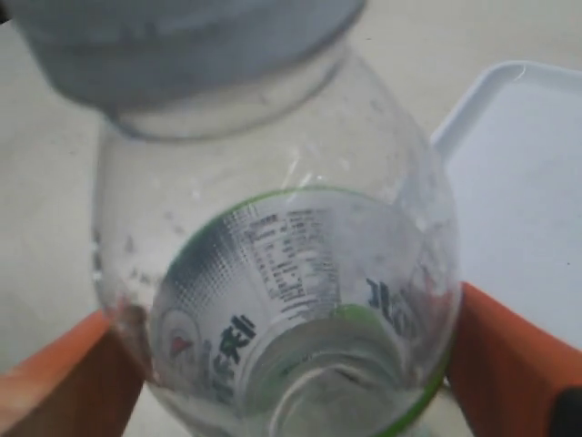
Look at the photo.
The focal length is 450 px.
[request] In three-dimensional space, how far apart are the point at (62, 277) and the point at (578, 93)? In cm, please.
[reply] approx. 39.9 cm
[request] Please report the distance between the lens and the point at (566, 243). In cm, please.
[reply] approx. 26.0 cm
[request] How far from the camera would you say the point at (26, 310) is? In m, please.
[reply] approx. 0.292 m
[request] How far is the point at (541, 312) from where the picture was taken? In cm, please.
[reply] approx. 23.5 cm
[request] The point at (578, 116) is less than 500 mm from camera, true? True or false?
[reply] true
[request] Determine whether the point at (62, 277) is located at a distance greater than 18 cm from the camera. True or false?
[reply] true
